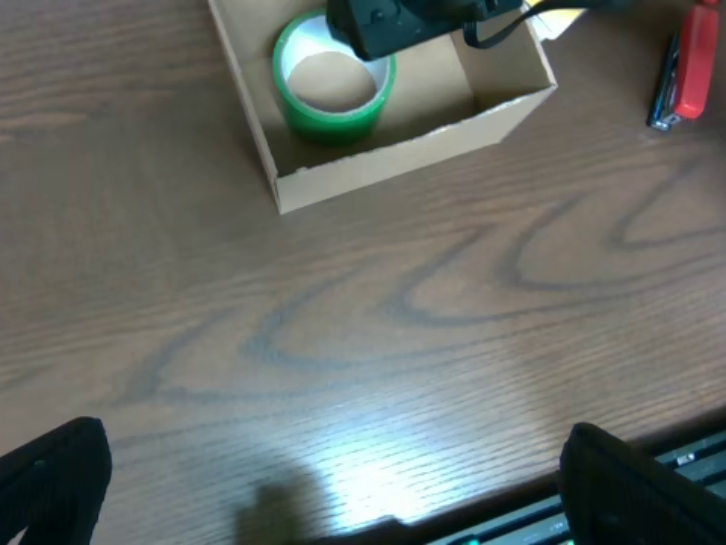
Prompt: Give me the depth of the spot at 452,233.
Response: 403 mm.

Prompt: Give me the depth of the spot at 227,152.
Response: 389 mm.

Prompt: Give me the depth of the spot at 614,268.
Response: 415 mm.

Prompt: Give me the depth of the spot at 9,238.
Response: 361 mm.

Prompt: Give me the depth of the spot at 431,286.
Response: 395 mm.

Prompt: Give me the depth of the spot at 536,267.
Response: 407 mm.

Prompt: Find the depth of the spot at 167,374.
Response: 363 mm.

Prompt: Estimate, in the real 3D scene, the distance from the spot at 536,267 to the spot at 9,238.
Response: 416 mm.

